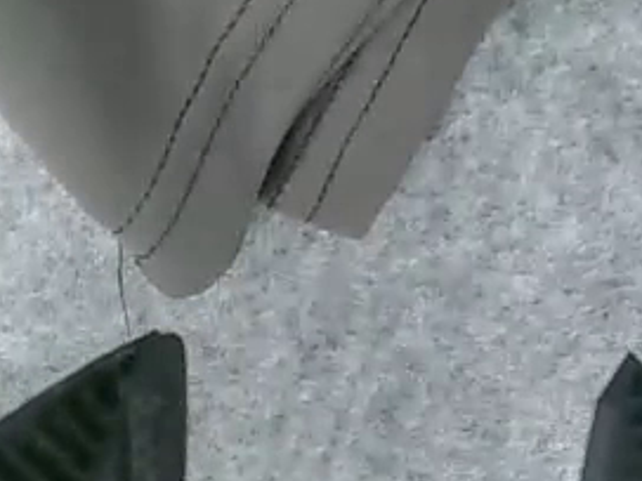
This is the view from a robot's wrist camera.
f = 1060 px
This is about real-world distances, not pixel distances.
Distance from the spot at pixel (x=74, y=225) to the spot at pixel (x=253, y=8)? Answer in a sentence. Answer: The vector from the spot at pixel (x=253, y=8) to the spot at pixel (x=74, y=225) has a length of 0.055 meters.
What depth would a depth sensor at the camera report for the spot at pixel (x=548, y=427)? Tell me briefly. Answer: The spot at pixel (x=548, y=427) sits 0.227 meters from the camera.
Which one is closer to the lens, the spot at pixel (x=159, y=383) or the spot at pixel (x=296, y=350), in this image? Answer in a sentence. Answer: Of the spot at pixel (x=296, y=350) and the spot at pixel (x=159, y=383), the one nearer the lens is the spot at pixel (x=159, y=383).
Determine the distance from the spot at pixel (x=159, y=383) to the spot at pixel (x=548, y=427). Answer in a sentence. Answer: Taking depth into account, the spot at pixel (x=159, y=383) and the spot at pixel (x=548, y=427) are 0.124 meters apart.
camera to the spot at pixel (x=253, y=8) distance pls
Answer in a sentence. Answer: From the lens, the spot at pixel (x=253, y=8) is about 0.180 meters away.
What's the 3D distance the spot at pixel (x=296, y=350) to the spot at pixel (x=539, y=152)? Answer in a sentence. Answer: The actual distance between the spot at pixel (x=296, y=350) and the spot at pixel (x=539, y=152) is close to 0.063 meters.
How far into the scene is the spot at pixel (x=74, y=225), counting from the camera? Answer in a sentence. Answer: The z-distance from the camera to the spot at pixel (x=74, y=225) is 0.200 meters.
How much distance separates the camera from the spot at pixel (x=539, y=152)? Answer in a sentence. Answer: Measured from the camera, the spot at pixel (x=539, y=152) is 0.195 meters away.
